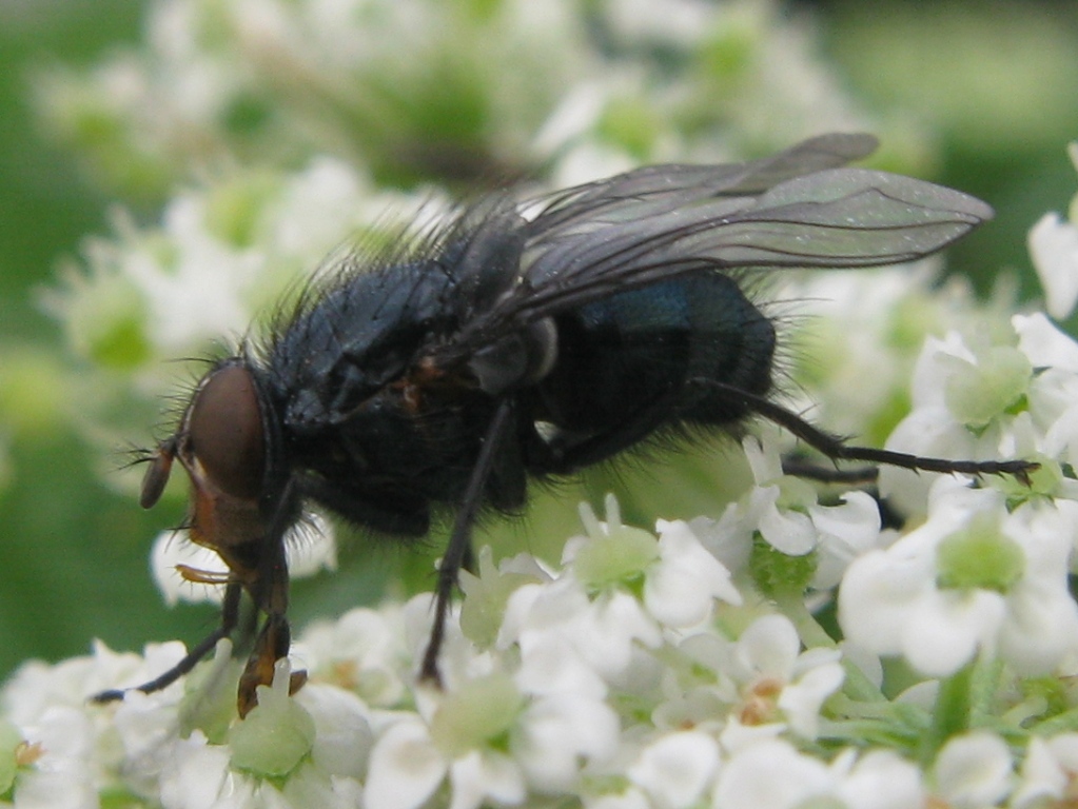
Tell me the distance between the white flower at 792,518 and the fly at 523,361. 0.5 centimeters
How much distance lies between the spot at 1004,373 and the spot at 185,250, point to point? 2.1 centimeters
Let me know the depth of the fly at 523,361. 3.8 centimeters
